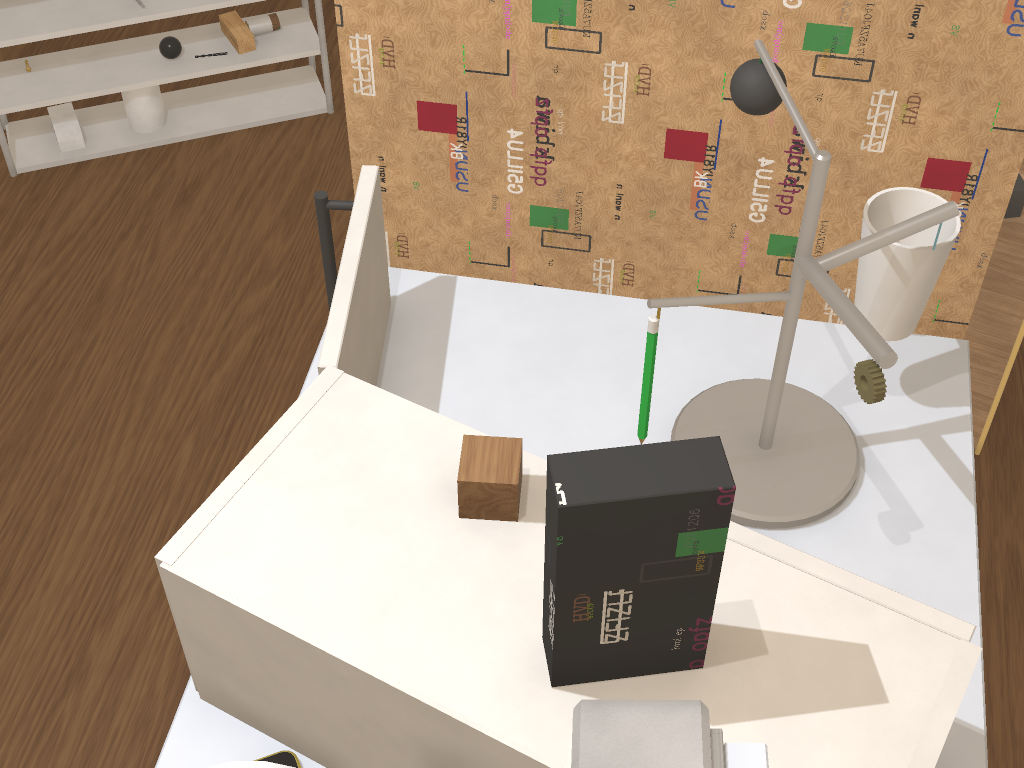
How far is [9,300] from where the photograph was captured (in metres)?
2.502

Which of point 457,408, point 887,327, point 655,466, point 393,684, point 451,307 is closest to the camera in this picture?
point 655,466

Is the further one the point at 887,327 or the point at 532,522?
the point at 887,327

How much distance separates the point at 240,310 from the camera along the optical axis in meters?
2.484

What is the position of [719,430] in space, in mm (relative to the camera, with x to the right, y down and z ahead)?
(168, 38, 1156)

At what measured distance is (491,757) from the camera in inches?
32.49

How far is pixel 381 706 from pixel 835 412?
495 mm

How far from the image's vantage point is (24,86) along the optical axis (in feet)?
8.789

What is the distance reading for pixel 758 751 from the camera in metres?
0.621

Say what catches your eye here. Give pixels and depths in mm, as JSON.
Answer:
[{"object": "ball", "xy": [755, 88], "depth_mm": 994}, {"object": "cup", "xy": [901, 268], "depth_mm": 1049}]

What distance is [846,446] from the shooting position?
3.756 feet

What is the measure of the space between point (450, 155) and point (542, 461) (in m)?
0.429

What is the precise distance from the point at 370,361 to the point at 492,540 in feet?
1.001

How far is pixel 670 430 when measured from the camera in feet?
3.855

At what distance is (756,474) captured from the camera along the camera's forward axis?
1125mm

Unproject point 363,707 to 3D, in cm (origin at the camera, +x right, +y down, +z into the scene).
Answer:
(-9.1, 19.7, 87.1)

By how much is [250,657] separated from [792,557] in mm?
349
